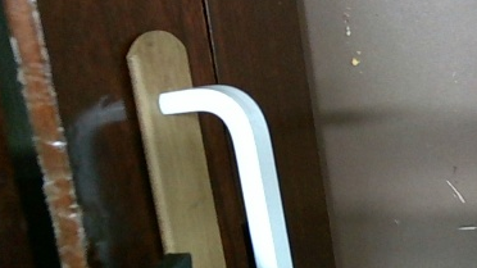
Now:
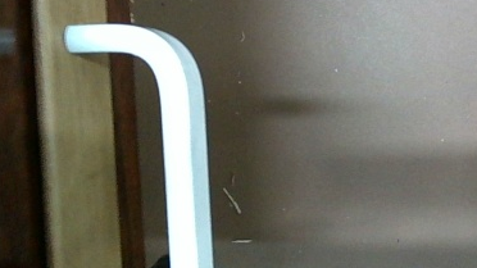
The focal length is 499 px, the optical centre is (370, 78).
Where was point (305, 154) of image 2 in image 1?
out of view
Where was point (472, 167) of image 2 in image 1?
out of view
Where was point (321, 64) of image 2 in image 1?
out of view
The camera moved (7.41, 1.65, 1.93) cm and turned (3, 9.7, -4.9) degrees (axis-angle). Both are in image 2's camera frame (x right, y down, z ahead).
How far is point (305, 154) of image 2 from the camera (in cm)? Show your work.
In image 1: out of view, so can't triangulate
Estimated depth ≈ 27.6 cm
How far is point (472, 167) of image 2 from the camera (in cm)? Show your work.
In image 1: out of view, so can't triangulate
Estimated depth ≈ 26.9 cm
